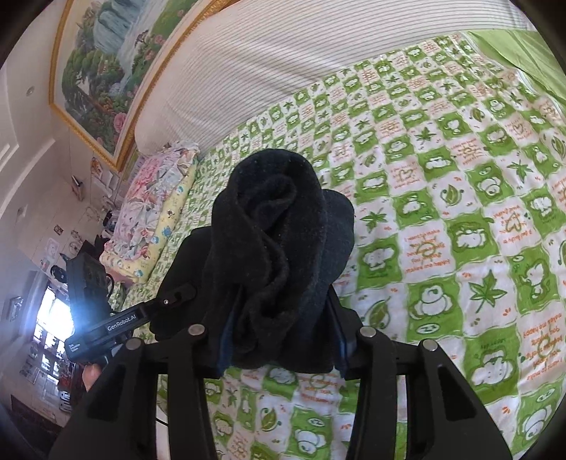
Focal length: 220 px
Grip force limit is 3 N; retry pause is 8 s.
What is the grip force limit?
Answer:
3 N
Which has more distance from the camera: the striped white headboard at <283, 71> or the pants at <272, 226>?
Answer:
The more distant is the striped white headboard.
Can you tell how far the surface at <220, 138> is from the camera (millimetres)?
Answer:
The camera is 648 millimetres from the surface at <220, 138>.
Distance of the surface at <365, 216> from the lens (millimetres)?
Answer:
205 millimetres or so.
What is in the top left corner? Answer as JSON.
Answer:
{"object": "framed picture"}
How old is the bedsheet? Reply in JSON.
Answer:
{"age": null, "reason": "can't tell from the photo"}
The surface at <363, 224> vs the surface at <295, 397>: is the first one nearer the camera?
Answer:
Nope.
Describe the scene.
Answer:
A bed with a green and white patterned sheet fills much of the view, with a bunched dark cloth on it near the black gripper. A pillow lies toward the far side, and a framed landscape picture hangs on the wall. Bright light comes in at the left, where the background is cluttered.
